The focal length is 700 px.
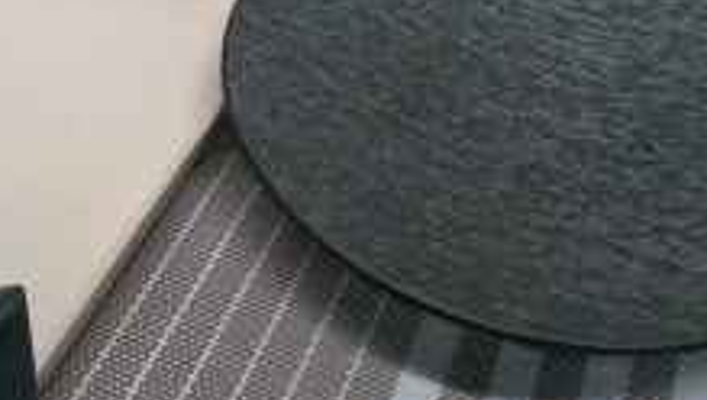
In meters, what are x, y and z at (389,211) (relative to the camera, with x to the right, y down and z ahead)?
(0.010, 0.004, 0.199)

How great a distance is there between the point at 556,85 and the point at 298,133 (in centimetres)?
9.4

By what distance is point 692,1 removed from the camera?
10.59 inches

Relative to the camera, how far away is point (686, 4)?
0.269 metres

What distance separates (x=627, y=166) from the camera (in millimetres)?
226

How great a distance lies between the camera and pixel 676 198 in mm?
217

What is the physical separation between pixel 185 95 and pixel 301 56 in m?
0.043

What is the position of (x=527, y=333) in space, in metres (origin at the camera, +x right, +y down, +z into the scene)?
(0.042, 0.033, 0.172)

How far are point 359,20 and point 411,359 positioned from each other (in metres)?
0.124

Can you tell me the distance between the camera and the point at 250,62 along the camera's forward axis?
0.226m

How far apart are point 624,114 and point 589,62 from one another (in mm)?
25

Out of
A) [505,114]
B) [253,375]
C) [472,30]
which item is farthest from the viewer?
[472,30]

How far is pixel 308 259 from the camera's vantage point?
209mm

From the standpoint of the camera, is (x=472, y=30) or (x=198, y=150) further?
(x=472, y=30)

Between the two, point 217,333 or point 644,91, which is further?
point 644,91

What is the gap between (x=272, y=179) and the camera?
196mm

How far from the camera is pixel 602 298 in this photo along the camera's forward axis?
0.189 m

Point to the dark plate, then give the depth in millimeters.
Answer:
(569, 108), 240 millimeters
